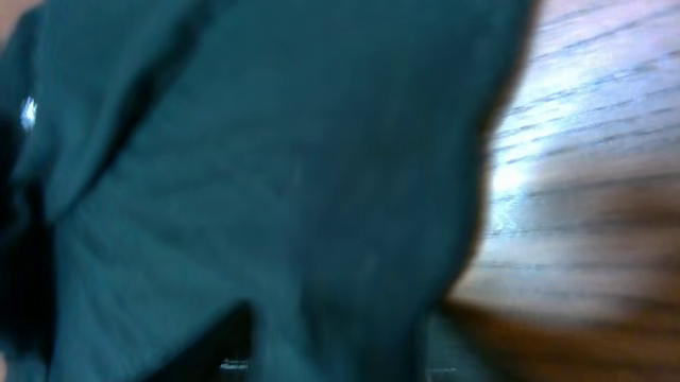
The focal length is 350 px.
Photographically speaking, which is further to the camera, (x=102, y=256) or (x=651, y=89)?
(x=102, y=256)

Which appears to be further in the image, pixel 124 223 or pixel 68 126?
pixel 68 126

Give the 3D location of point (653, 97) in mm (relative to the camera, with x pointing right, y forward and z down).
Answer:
(67, 72, -20)

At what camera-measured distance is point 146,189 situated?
195 mm

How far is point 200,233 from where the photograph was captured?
16.6 cm

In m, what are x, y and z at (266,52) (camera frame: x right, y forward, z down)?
(-0.029, 0.142, -0.057)

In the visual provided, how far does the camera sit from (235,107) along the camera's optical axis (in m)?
0.15

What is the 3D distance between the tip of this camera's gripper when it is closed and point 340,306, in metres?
0.03

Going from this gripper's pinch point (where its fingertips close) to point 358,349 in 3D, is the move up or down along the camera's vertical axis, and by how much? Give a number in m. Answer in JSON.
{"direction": "down", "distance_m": 0.020}

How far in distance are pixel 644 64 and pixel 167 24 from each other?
18.8 cm

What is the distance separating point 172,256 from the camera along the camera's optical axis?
0.18 metres

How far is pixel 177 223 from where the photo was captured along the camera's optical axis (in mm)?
177

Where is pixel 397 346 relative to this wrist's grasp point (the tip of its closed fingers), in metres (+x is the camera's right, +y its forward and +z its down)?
(0.020, 0.015, 0.015)

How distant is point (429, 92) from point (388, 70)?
0.02 meters

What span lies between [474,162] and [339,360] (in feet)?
0.27

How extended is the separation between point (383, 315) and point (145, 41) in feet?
0.60

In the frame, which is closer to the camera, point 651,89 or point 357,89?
point 651,89

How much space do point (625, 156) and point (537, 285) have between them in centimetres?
3.5

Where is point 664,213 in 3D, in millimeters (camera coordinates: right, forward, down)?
(69, 72, 5)

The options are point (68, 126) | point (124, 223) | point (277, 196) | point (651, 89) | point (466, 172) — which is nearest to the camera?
point (651, 89)

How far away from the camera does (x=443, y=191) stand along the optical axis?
4.03 inches

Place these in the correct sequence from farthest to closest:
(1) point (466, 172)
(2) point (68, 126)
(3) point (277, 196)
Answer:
(2) point (68, 126) → (3) point (277, 196) → (1) point (466, 172)

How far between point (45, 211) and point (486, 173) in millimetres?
338

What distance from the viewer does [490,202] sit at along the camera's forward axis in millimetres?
93

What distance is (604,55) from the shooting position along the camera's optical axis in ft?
0.25

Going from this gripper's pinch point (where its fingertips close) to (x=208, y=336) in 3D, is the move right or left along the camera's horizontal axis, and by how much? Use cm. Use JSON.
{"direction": "left", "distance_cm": 2.5}

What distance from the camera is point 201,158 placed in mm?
167
